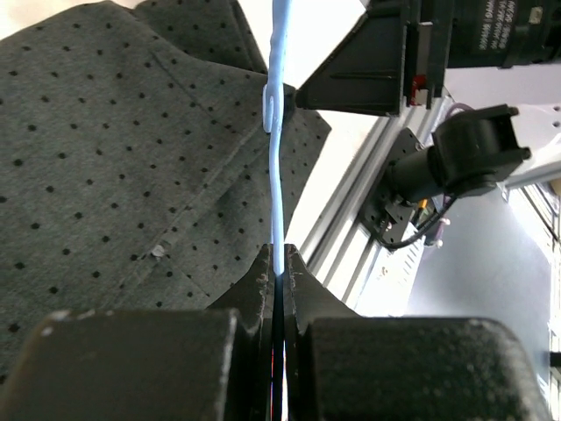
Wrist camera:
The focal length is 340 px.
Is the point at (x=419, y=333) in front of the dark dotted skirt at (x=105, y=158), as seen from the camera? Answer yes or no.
Yes.
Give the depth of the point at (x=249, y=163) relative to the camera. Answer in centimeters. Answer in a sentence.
The point at (x=249, y=163) lies at roughly 29.8 cm from the camera.
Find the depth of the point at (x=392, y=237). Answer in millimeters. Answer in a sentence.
The point at (x=392, y=237) appears at a camera distance of 428 mm.
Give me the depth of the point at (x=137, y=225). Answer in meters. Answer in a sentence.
The camera sees the point at (x=137, y=225) at a depth of 0.232 m.
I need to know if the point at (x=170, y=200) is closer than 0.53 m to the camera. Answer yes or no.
Yes.
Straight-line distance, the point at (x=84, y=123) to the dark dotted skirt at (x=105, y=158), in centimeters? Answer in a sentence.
The dark dotted skirt at (x=105, y=158) lies at a distance from the point at (x=84, y=123) of about 2.8 cm.
